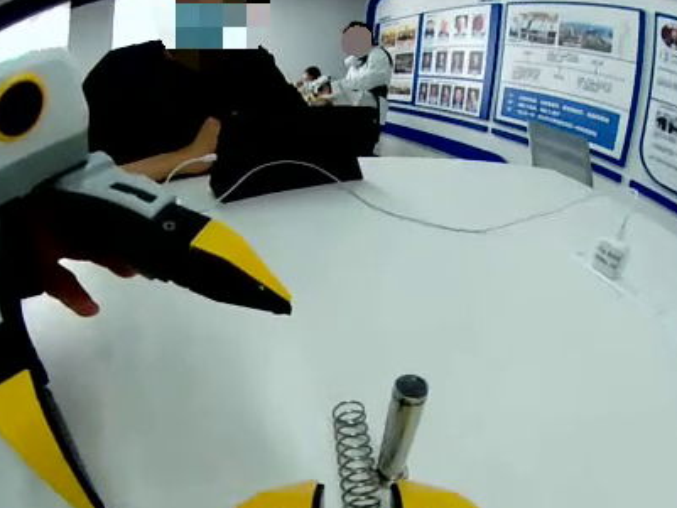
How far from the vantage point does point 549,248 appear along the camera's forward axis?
0.36m

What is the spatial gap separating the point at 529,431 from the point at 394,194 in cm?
38.8

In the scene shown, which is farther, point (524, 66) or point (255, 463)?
point (524, 66)

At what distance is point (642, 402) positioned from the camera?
0.15 metres

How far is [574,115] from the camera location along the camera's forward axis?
183.5 cm

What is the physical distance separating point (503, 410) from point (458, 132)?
10.638 ft

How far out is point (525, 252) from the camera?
35.0cm

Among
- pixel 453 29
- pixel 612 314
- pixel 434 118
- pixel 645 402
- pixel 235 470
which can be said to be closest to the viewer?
pixel 235 470

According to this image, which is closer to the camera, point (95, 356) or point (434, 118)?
point (95, 356)

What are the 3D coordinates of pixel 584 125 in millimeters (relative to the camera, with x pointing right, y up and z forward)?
(1532, 905, 1782)

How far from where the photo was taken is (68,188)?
120 mm

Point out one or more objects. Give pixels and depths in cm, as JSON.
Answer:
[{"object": "spring", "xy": [352, 456], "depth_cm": 13.7}]

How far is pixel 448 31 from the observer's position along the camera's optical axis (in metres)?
2.79

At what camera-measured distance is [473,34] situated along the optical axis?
2.51 metres

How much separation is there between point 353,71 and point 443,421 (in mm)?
2529

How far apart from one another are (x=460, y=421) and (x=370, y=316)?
9.7 cm

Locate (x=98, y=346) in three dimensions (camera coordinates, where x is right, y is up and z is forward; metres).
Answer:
(-0.162, -0.054, 0.193)

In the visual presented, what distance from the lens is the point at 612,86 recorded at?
1.51 m
